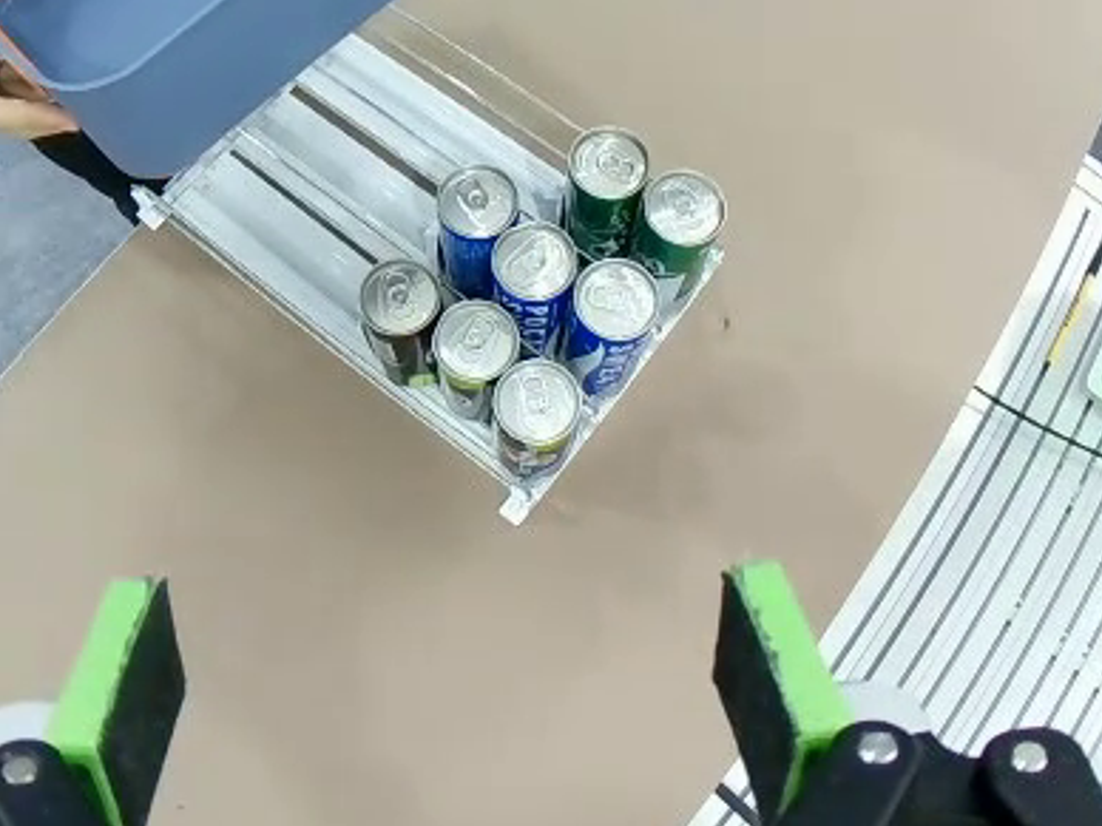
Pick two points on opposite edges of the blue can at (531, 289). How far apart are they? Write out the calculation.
Real size ≈ 4.5 cm
Edges: (495, 289), (572, 289)
Size in the image = 572 - 495 = 77 px
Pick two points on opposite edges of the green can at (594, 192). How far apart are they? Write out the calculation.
Real size ≈ 4.4 cm
Edges: (569, 191), (640, 196)
Size in the image = √((640 - 569)² + (196 - 191)²) = 71 px
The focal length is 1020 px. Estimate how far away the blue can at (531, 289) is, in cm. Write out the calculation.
Depth = focal length × real size / size in the image = 1020 × 4.5 / 77 = 59.6 cm
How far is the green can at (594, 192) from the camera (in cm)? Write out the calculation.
Depth = focal length × real size / size in the image = 1020 × 4.4 / 71 = 63.2 cm
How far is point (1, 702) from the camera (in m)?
0.649
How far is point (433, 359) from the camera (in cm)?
67.6
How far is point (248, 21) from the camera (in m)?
0.466
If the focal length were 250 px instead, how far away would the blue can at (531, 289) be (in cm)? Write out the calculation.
Depth = focal length × real size / size in the image = 250 × 4.5 / 77 = 14.6 cm
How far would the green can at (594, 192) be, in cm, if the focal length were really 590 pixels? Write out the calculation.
Depth = focal length × real size / size in the image = 590 × 4.4 / 71 = 36.6 cm
